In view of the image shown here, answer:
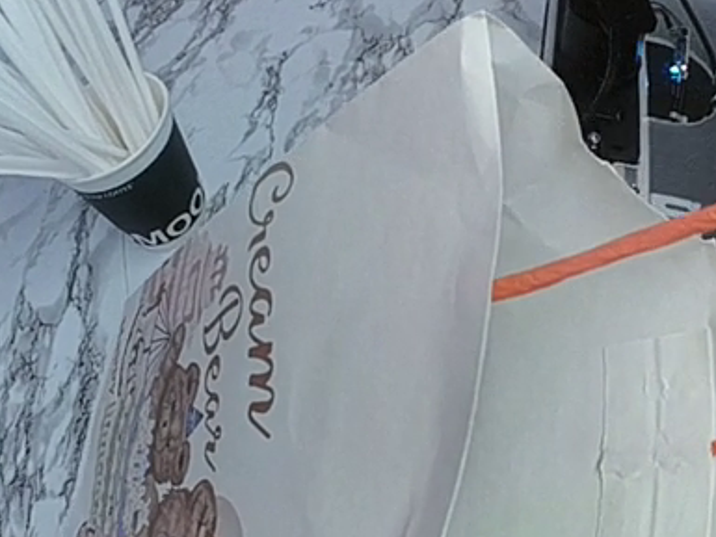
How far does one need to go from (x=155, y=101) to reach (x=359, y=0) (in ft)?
0.823

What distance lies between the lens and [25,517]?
0.362 meters

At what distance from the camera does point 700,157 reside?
41.8 centimetres

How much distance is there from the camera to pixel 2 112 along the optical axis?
0.944 feet

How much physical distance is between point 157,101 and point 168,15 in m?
0.263

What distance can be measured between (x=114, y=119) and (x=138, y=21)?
0.283 metres

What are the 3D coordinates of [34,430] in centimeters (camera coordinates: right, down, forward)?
(-22.9, 10.6, 39.1)

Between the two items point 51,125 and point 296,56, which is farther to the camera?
point 296,56

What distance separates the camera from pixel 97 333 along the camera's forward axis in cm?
41.7

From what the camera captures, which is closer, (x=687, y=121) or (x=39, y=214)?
(x=687, y=121)

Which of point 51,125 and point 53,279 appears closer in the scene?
point 51,125

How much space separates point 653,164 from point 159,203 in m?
0.343

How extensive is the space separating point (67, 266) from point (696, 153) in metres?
0.482

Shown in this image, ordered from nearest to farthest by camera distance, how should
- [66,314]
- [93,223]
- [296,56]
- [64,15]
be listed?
[64,15] < [66,314] < [93,223] < [296,56]

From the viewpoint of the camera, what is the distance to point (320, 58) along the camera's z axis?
510 millimetres

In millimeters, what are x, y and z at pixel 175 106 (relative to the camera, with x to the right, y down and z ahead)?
(-154, -139, 510)

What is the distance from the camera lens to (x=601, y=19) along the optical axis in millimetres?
369

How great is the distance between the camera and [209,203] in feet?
1.488

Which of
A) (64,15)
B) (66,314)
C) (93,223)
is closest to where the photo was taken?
(64,15)

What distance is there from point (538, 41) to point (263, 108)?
0.231 m

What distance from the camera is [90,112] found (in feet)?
1.182

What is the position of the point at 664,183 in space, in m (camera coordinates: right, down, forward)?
(0.217, -0.066, 0.411)

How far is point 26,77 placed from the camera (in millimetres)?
330
